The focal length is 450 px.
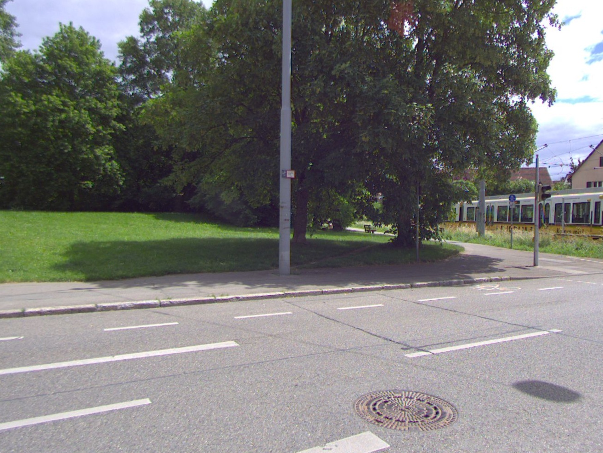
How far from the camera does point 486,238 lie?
2786 centimetres

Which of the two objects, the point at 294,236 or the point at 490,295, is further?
the point at 294,236

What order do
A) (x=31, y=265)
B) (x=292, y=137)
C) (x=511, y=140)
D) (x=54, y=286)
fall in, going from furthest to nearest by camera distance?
1. (x=511, y=140)
2. (x=292, y=137)
3. (x=31, y=265)
4. (x=54, y=286)

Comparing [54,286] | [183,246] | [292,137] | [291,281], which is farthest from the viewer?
[183,246]

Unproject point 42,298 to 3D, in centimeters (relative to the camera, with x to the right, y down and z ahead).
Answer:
(-446, 119, 795)

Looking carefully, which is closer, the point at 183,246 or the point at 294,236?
the point at 183,246

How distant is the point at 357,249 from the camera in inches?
713

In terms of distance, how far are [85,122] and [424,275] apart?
30073 mm

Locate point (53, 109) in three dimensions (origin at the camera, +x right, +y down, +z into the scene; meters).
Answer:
(-17.86, -8.09, 33.23)

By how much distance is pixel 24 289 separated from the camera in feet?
29.4

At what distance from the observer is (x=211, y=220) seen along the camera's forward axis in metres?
33.4

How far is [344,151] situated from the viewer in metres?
14.0

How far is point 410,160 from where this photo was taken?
1512cm

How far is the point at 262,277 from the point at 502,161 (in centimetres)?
1103

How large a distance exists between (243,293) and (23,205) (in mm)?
31936

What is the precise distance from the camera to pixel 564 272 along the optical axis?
562 inches

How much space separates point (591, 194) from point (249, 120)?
21.1 m

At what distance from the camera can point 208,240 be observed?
1838cm

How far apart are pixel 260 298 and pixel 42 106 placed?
31.1 metres

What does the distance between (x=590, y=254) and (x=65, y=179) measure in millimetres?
34377

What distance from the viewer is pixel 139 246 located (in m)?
15.8

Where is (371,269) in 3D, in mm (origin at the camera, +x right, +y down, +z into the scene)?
(2067, 1195, 13157)

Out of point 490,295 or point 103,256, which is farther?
point 103,256
